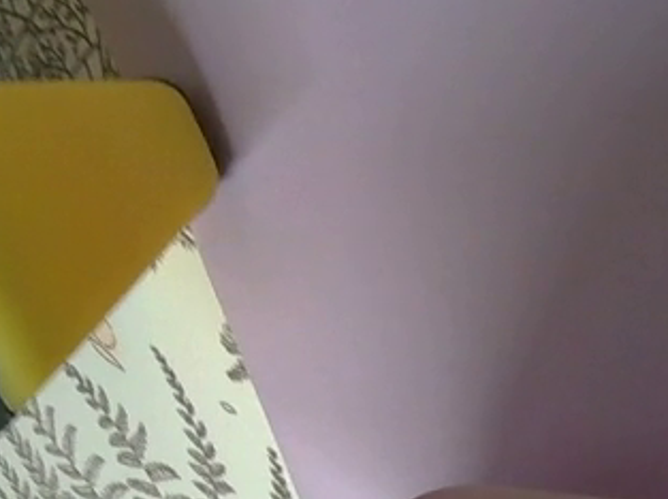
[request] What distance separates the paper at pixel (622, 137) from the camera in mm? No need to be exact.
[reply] Maybe 72 mm.
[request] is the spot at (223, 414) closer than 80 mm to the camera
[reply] no
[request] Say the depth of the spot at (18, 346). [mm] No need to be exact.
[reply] I'd say 83 mm.
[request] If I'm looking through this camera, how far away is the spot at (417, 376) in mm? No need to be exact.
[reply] Estimated at 100 mm.
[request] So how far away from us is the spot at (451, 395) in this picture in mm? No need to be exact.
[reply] Its depth is about 97 mm.
